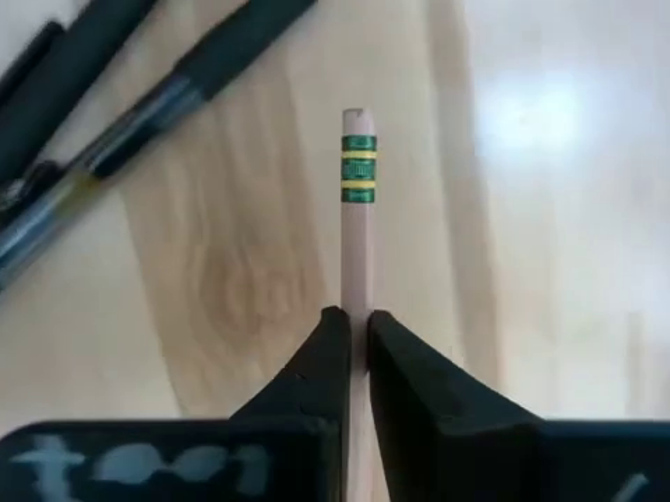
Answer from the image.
How far into the scene is the pale pencil @ x=358, y=222, counting from the camera? (in inches) 3.8
How far back from the lens is the spot at x=211, y=396? (in inches) 4.7
What's the z-distance of the spot at x=376, y=70 from the camera? (in inches) 4.9
Find the depth of the spot at x=99, y=267. (in inches) 4.1
Using depth, how far is the pale pencil @ x=358, y=222 from the spot at x=317, y=163? (in inches) 1.3
Give me the depth of the spot at x=600, y=244. (in inches) 6.7
Pick the farther one: the spot at x=21, y=85 or the spot at x=317, y=163. spot at x=317, y=163
Need depth of the spot at x=196, y=221 from the camera. (in inches) 4.4
